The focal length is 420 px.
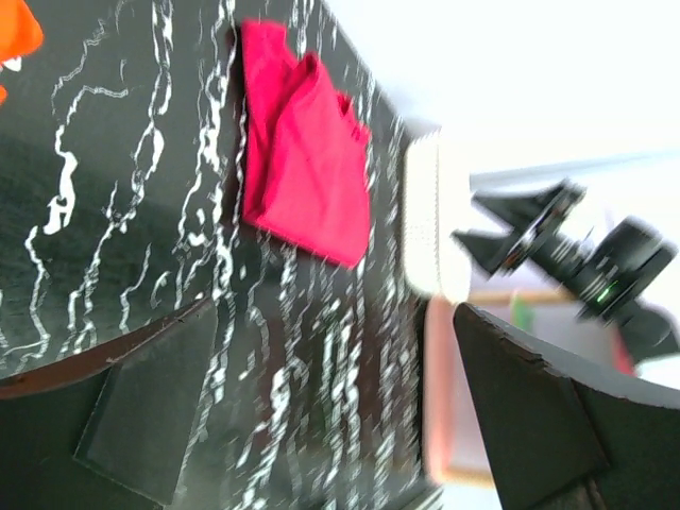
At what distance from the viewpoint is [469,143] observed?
0.927 meters

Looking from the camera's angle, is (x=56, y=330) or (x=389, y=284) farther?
(x=389, y=284)

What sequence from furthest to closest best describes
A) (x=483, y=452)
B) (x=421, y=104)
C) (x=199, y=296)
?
(x=483, y=452)
(x=421, y=104)
(x=199, y=296)

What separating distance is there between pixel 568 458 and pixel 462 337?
0.065 metres

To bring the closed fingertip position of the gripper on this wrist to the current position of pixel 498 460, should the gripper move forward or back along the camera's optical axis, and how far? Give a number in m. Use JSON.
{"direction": "back", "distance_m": 0.038}

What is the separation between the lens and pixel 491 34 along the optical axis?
619mm

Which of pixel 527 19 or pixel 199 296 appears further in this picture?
pixel 527 19

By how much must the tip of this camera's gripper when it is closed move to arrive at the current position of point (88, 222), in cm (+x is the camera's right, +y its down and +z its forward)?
(-16.0, -4.3, 11.4)

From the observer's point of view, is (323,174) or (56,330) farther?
(323,174)

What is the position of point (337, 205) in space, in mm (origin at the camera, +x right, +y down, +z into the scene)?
(-5, -63, 491)

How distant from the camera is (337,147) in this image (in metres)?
0.488

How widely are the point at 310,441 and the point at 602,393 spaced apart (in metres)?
0.450

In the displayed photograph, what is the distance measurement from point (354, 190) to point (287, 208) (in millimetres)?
155

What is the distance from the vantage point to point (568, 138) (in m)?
0.869

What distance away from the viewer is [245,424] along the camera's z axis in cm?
38.1

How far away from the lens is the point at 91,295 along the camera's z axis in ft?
0.859

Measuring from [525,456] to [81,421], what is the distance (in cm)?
9.3

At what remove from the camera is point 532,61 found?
66.3 centimetres

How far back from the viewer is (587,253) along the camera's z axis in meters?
0.521

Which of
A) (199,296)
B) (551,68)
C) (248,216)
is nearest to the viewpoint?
(199,296)

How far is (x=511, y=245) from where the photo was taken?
588 mm

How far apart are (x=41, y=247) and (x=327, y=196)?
283 mm

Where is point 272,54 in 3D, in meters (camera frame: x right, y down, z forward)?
(-0.071, -0.210, 0.422)

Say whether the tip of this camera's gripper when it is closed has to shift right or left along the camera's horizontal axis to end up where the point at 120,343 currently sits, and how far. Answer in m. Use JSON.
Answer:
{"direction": "left", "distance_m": 0.051}

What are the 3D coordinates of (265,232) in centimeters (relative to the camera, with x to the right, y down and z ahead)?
(-7.9, -2.8, 42.7)

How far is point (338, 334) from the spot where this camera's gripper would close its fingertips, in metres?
0.409

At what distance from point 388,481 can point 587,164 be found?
0.805 meters
